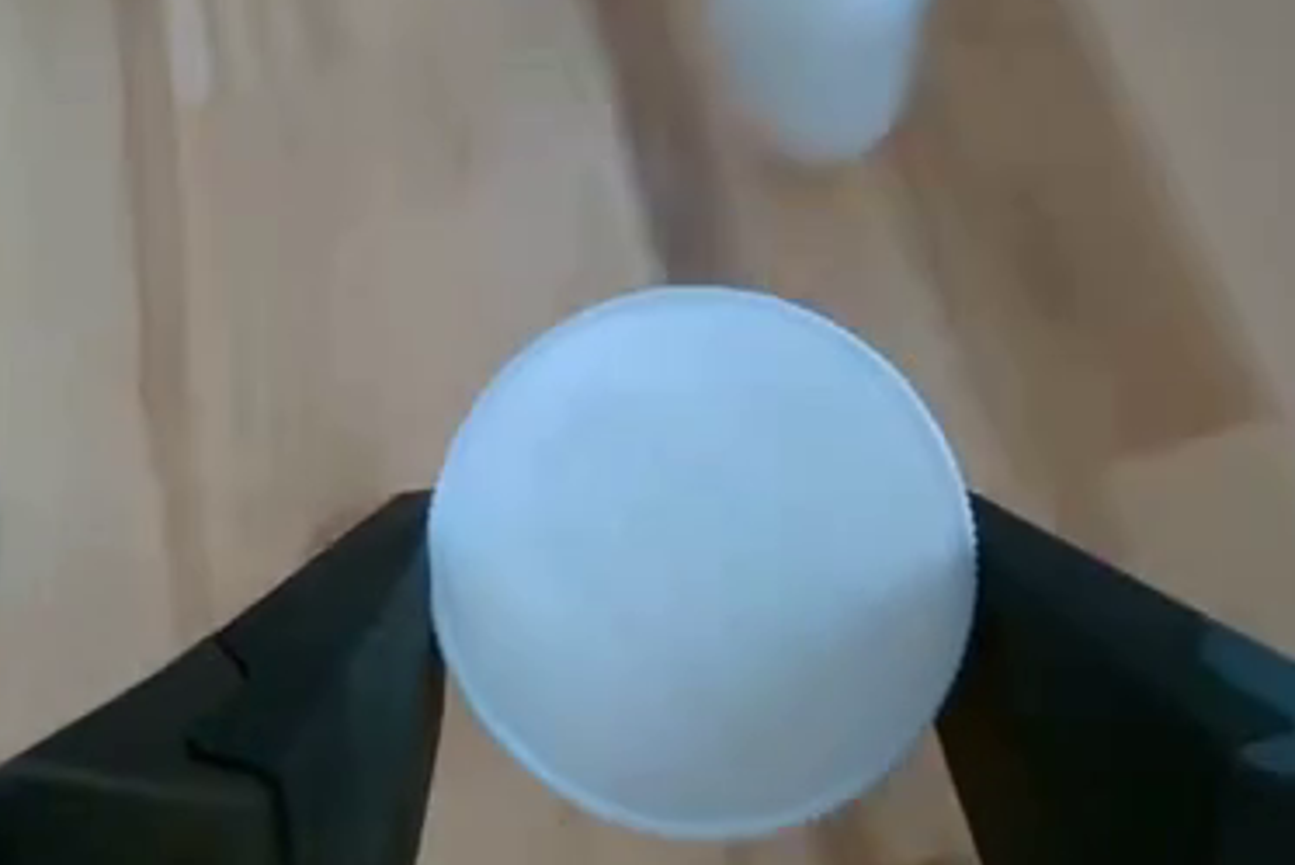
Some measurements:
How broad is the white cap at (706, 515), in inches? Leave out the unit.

1.7

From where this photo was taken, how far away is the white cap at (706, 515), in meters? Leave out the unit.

0.090

